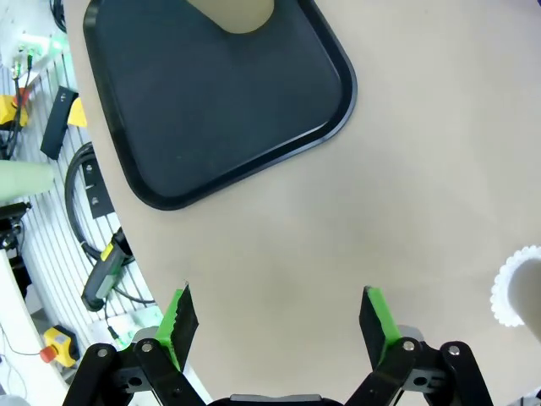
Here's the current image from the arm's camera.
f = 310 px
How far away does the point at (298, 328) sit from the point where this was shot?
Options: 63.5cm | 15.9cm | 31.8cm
31.8cm
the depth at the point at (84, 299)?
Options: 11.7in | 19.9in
19.9in
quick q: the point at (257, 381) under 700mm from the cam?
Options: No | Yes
Yes
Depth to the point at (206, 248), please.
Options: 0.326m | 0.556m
0.326m
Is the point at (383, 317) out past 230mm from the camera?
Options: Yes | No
No
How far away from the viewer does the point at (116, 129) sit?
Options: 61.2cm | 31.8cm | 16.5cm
31.8cm
